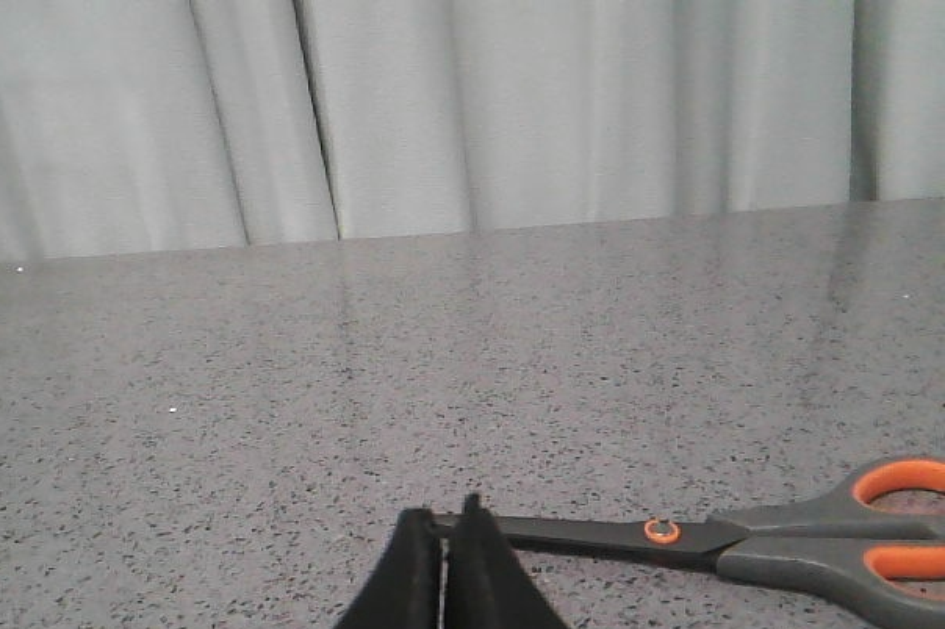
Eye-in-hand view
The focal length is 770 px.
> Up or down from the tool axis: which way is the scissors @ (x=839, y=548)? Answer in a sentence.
For pointing at the scissors @ (x=839, y=548), the required vertical shift in the end effector's frame is down.
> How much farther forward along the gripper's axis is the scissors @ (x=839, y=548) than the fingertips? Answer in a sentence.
Along the tool axis, the scissors @ (x=839, y=548) sits beyond the tool tip by 9.1 centimetres.
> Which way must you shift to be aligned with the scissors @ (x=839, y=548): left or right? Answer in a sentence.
To reach the scissors @ (x=839, y=548), the hand has to go right.
